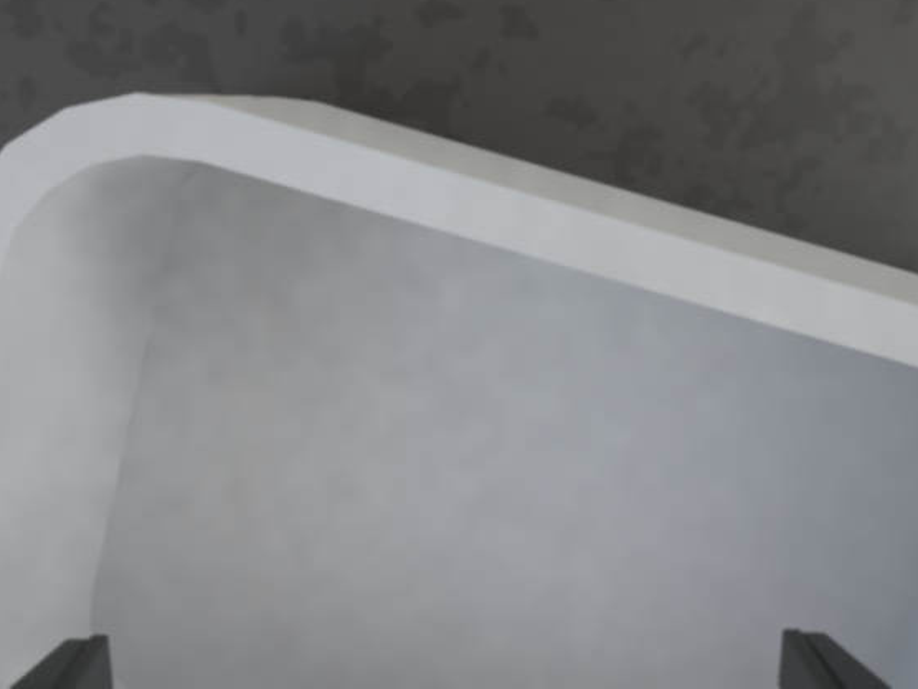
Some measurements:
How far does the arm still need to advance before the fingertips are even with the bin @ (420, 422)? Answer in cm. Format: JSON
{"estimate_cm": 7.2}

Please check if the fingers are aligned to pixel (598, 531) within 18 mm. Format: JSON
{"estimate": false}

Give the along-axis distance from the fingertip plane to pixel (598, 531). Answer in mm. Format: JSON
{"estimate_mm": 70}

